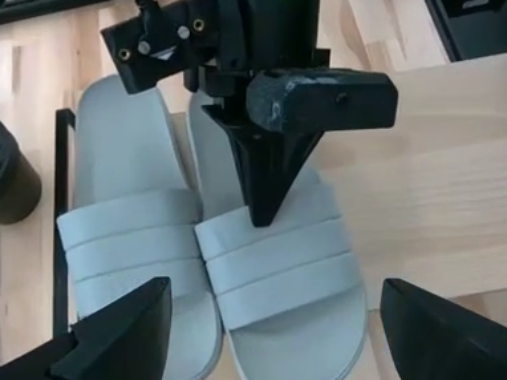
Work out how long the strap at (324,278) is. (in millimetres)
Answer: It's 93 millimetres long.
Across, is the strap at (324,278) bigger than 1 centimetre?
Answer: Yes
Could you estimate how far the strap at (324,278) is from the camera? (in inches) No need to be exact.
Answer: 11 inches, roughly.
